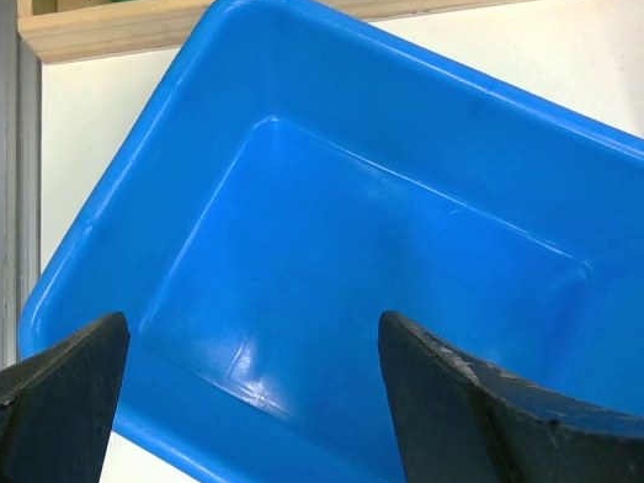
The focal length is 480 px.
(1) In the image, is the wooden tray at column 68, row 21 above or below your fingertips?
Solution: above
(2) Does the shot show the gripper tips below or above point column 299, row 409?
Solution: above
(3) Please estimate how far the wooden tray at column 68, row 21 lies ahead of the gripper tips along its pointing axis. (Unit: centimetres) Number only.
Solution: 35.5
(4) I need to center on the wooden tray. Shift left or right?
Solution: left
